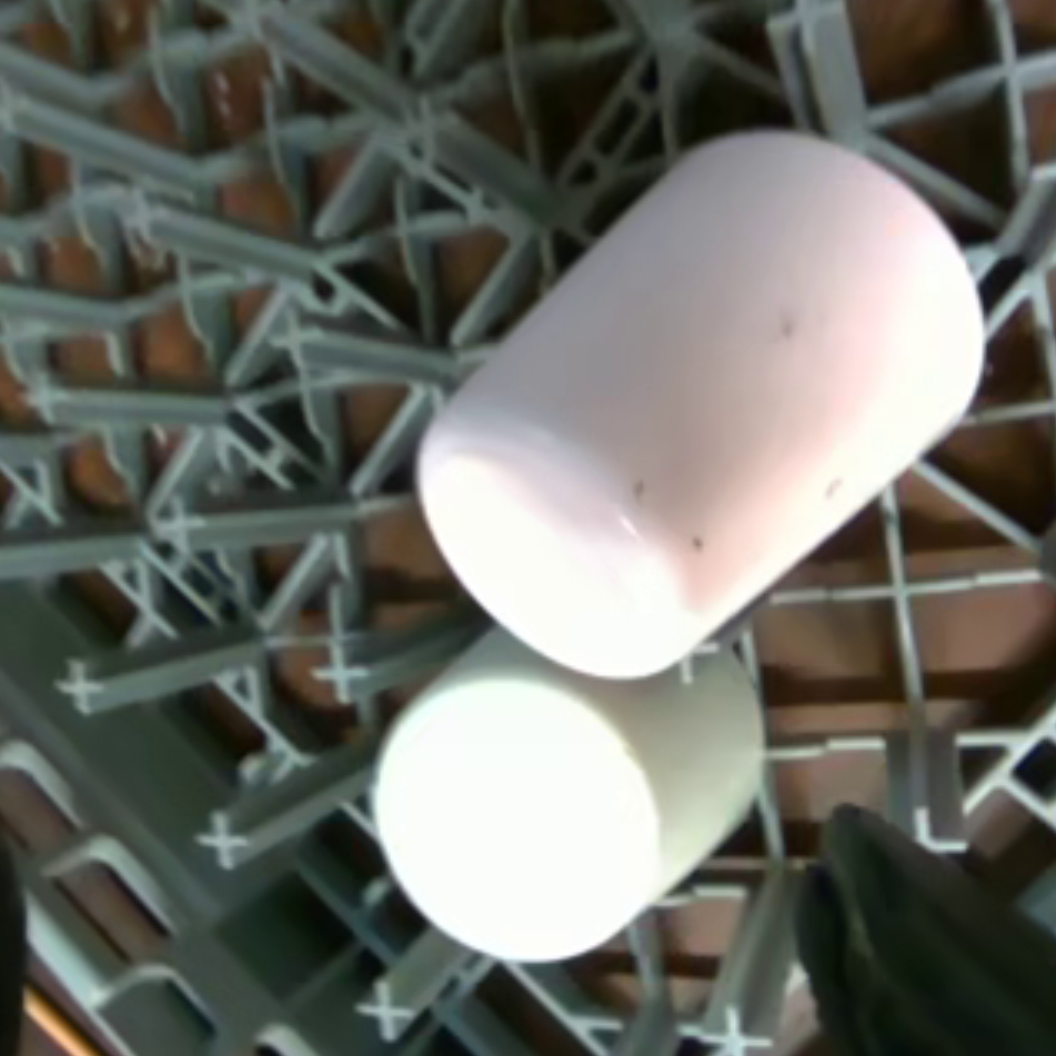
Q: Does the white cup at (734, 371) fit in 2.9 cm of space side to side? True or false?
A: False.
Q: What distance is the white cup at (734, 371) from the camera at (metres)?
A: It's 0.172 m away.
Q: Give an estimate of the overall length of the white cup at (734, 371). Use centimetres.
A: It's about 10.1 cm long.
